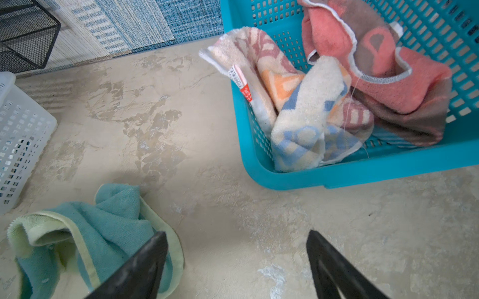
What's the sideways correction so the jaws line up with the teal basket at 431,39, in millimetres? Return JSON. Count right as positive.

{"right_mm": 237}

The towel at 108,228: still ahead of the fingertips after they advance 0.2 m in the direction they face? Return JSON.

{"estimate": false}

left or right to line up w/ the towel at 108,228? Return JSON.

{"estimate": "left"}

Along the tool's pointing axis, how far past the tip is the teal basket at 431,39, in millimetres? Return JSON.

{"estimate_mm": 171}

